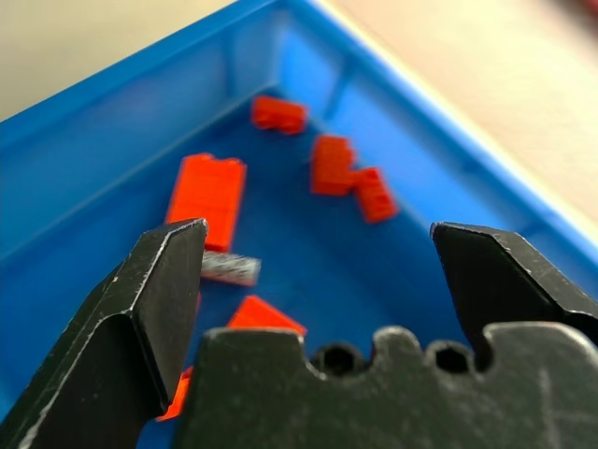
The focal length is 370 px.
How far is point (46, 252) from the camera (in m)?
0.177
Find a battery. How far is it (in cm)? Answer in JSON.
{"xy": [230, 268], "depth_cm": 17.6}
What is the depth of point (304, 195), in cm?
21.4
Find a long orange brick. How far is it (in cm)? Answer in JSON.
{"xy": [206, 197], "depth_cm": 18.7}
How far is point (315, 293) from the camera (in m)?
0.189
